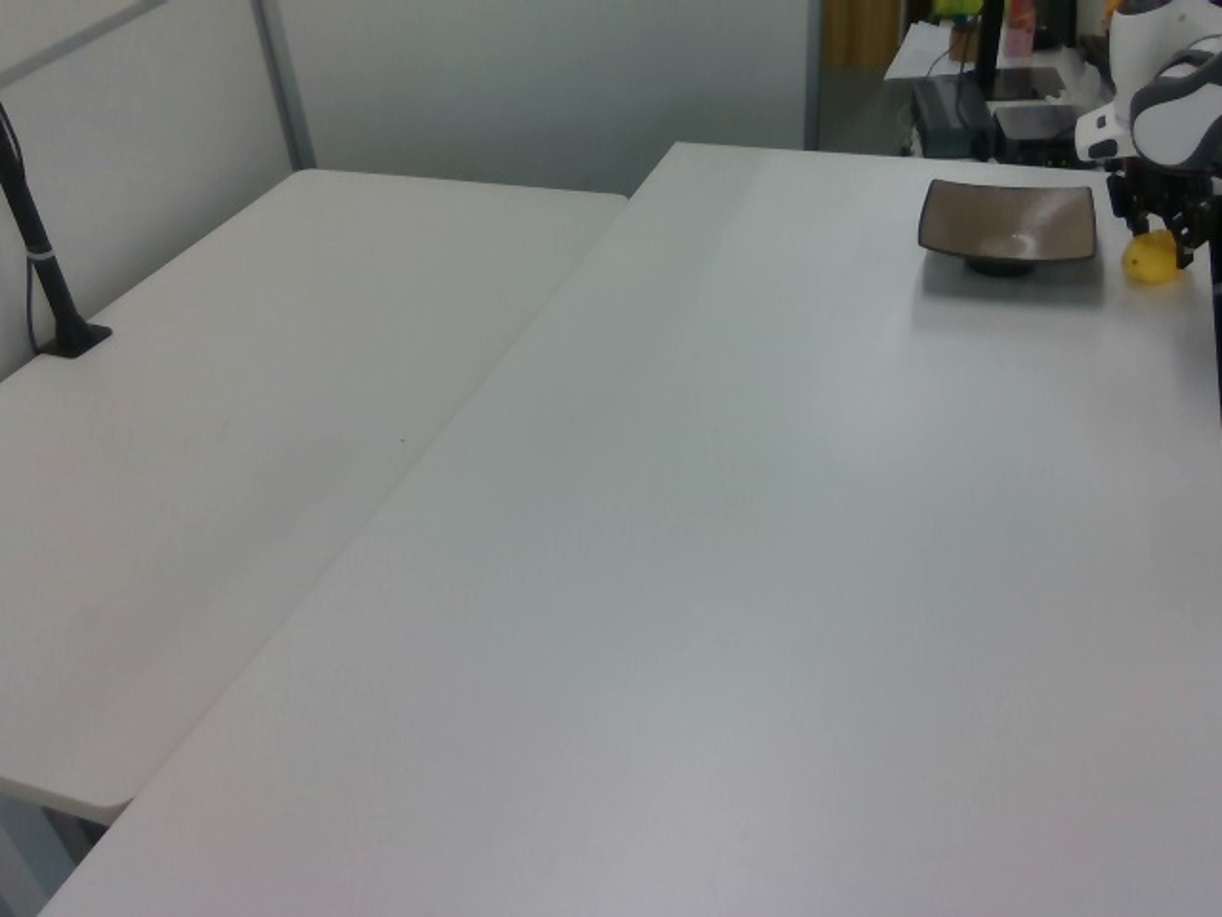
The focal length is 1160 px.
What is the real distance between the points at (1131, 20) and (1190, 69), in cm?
9.4
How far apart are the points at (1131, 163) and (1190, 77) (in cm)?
21.6
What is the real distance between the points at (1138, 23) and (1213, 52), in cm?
8.3
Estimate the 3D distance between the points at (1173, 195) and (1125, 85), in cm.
16.9
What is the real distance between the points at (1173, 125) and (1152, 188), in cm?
21.1
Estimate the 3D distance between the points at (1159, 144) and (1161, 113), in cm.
3.1
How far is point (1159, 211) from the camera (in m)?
1.386
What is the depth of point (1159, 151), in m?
1.182
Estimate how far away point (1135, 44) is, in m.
1.228
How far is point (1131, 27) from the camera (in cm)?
121.9
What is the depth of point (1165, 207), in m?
1.381
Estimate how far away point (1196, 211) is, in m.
1.346
